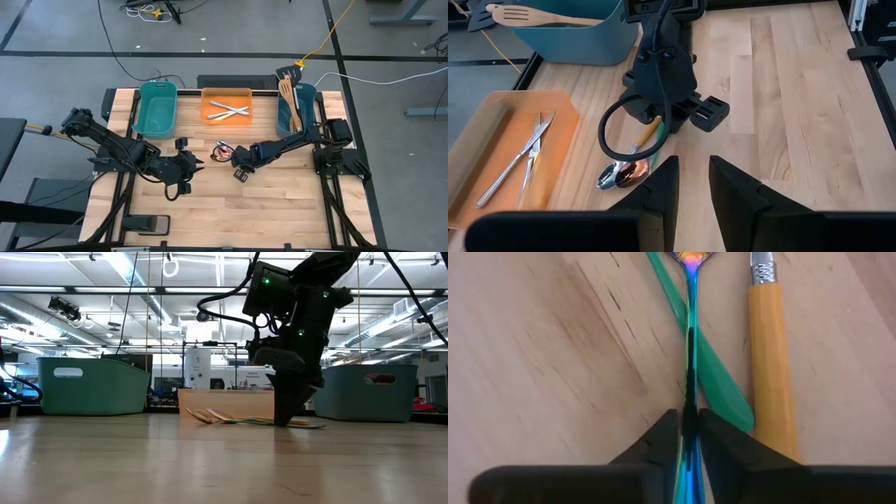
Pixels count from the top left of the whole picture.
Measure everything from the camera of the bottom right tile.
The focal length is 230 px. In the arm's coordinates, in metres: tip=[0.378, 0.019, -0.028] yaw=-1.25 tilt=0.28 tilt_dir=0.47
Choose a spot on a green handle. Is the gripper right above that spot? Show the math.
Green handle: at (718, 385)
Spot straight below the gripper: (691, 418)
Offset right in the picture ≈ 0.009 m
Offset up in the picture ≈ 0.018 m
Picture right, in the arm's axes = (cos(yaw), sin(yaw)) = (cos(-1.25), sin(-1.25)) = (0.315, -0.949)
Picture up, in the arm's axes = (-sin(yaw), cos(yaw)) = (0.949, 0.315)
Move = offset right × picture right + offset up × picture up = 0.009 × (0.315, -0.949) + 0.018 × (0.949, 0.315) = (0.020, -0.003) m
Target = tip + move = (0.378, 0.019) + (0.020, -0.003) = (0.398, 0.016) m
Length of the move = √(0.020² + (-0.003)²) = 0.02022 m
Lined up (within 0.02 m)? 0.02022 ≥ 0.02, so no
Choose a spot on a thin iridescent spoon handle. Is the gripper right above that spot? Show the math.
Thin iridescent spoon handle: at (689, 357)
Spot straight below the gripper: (691, 418)
Offset right in the picture ≈ -0.002 m
Offset up in the picture ≈ 0.029 m
Picture right, in the arm's axes = (cos(yaw), sin(yaw)) = (cos(-1.25), sin(-1.25)) = (0.315, -0.949)
Picture up, in the arm's axes = (-sin(yaw), cos(yaw)) = (0.949, 0.315)
Move = offset right × picture right + offset up × picture up = -0.002 × (0.315, -0.949) + 0.029 × (0.949, 0.315) = (0.027, 0.011) m
Target = tip + move = (0.378, 0.019) + (0.027, 0.011) = (0.405, 0.030) m
Length of the move = √(0.027² + 0.011²) = 0.029 m
Lined up (within 0.02 m)? 0.029 ≥ 0.02, so no
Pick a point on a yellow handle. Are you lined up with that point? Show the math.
Yellow handle: at (772, 363)
Spot straight below the gripper: (691, 418)
Offset right in the picture ≈ 0.029 m
Offset up in the picture ≈ 0.027 m
Picture right, in the arm's axes = (cos(yaw), sin(yaw)) = (cos(-1.25), sin(-1.25)) = (0.315, -0.949)
Picture up, in the arm's axes = (-sin(yaw), cos(yaw)) = (0.949, 0.315)
Move = offset right × picture right + offset up × picture up = 0.029 × (0.315, -0.949) + 0.027 × (0.949, 0.315) = (0.035, -0.019) m
Target = tip + move = (0.378, 0.019) + (0.035, -0.019) = (0.413, 0.000) m
Length of the move = √(0.035² + (-0.019)²) = 0.040 m
Lined up (within 0.02 m)? 0.040 ≥ 0.02, so no
